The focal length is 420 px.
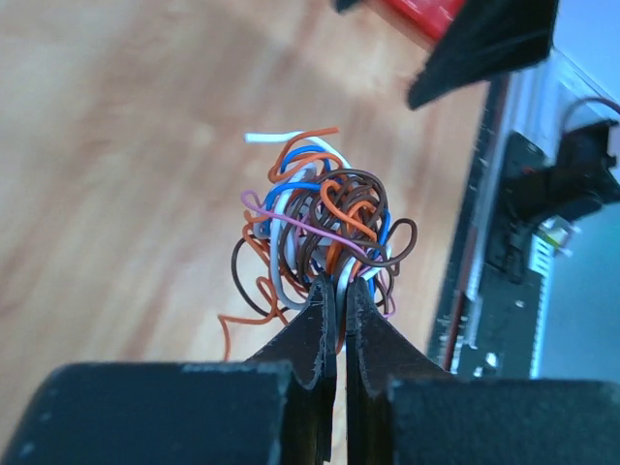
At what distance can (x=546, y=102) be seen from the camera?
23.90 inches

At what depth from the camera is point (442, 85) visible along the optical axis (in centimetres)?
22.5

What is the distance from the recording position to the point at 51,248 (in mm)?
324

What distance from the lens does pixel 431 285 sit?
456 millimetres

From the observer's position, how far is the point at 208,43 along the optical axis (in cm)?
40.8

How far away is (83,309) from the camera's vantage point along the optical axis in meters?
0.324

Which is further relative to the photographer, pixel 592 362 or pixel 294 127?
pixel 592 362

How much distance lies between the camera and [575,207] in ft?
1.449

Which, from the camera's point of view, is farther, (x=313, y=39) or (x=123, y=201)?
(x=313, y=39)

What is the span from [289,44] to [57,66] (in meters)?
0.213

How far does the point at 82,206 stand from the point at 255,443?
1.157 ft

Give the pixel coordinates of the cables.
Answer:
(325, 217)

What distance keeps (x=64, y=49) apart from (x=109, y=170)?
105 millimetres

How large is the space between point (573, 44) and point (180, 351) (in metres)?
0.717

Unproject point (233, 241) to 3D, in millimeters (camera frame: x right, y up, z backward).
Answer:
(-66, -8, -379)

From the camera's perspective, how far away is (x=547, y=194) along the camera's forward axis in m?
0.462

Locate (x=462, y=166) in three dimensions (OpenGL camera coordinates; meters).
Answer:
(0.192, 0.083, -0.513)

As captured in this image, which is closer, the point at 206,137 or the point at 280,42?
the point at 206,137
